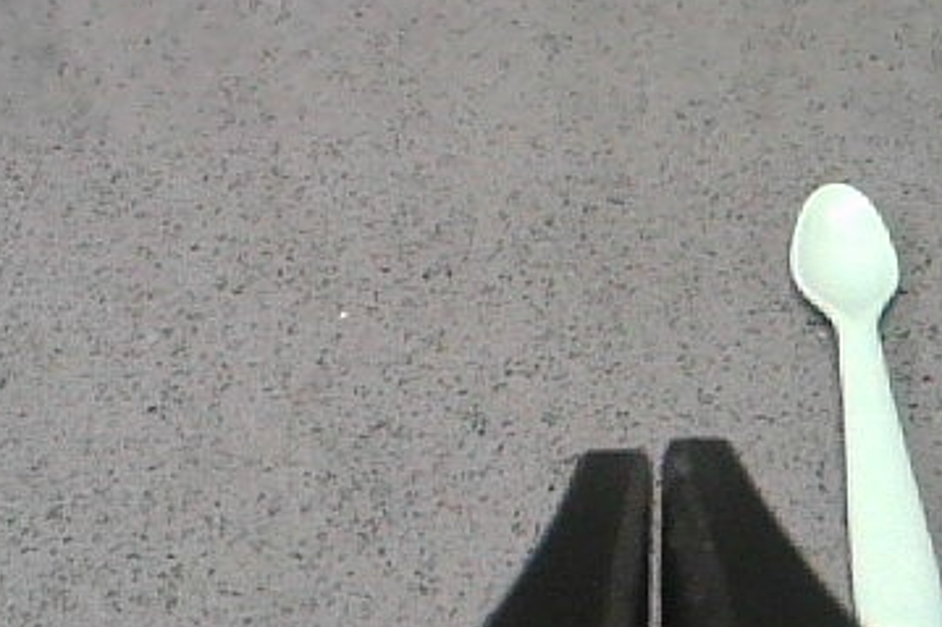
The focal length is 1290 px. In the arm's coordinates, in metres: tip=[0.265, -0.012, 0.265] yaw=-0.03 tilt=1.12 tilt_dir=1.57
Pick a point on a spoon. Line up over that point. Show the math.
Spoon: pixel (843, 258)
Where the gripper would land: below the image
Gap right in the image: about 0.058 m
Gap up in the image: about 0.203 m
Image right, in the arm's axes = (cos(yaw), sin(yaw)) = (cos(-0.03), sin(-0.03)) = (1.000, -0.030)
Image up, in the arm's axes = (-sin(yaw), cos(yaw)) = (0.030, 1.000)
Move = gap right * image right + gap up * image up = 0.058 * (1.000, -0.030) + 0.203 * (0.030, 1.000) = (0.064, 0.201) m
Target = tip + move = (0.265, -0.012) + (0.064, 0.201) = (0.329, 0.189) m
Length of the move = sqrt(0.064^2 + 0.201^2) = 0.211 m
Already lined up (within 0.02 m)? 0.211 >= 0.02, so no
